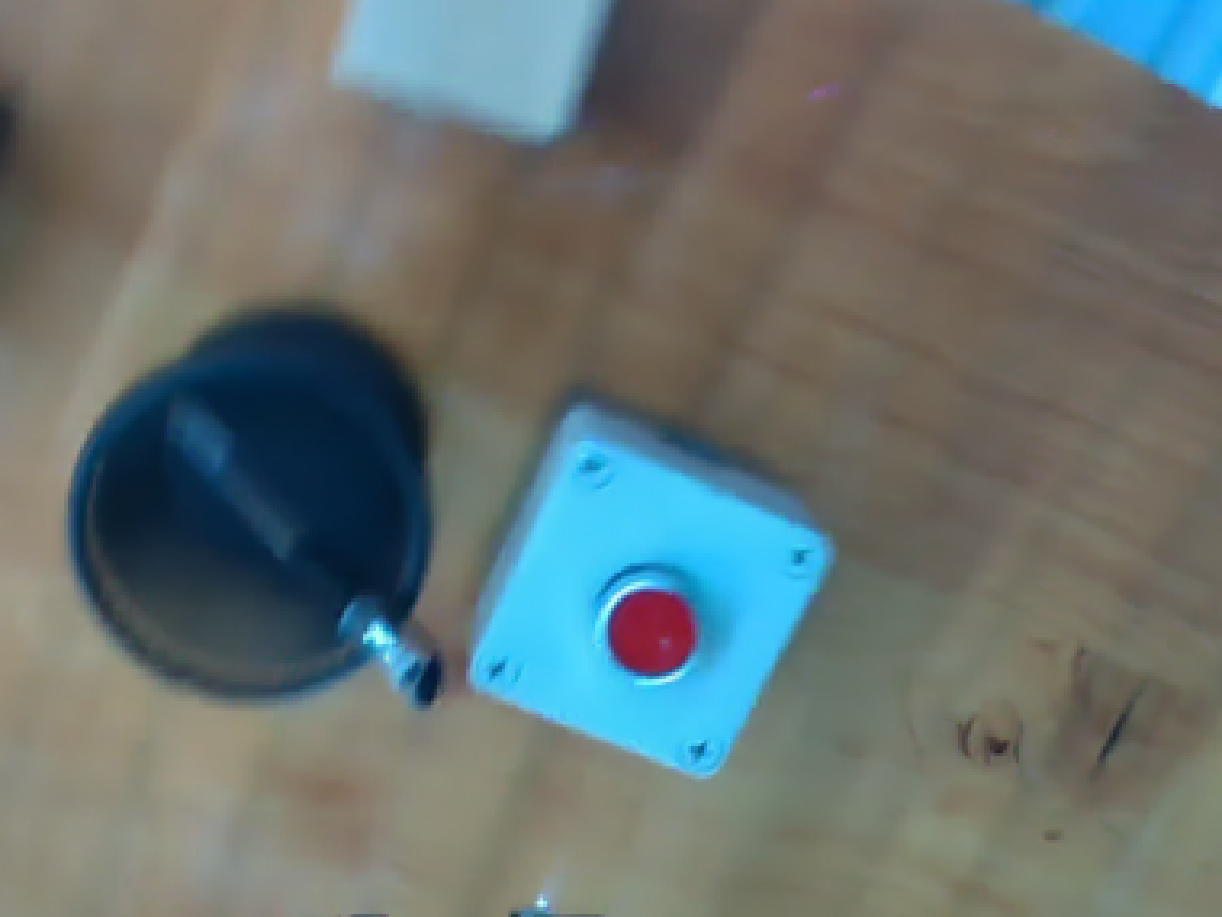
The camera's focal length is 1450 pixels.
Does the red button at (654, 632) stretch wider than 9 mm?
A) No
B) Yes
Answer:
B
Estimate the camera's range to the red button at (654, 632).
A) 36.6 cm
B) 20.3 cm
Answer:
A
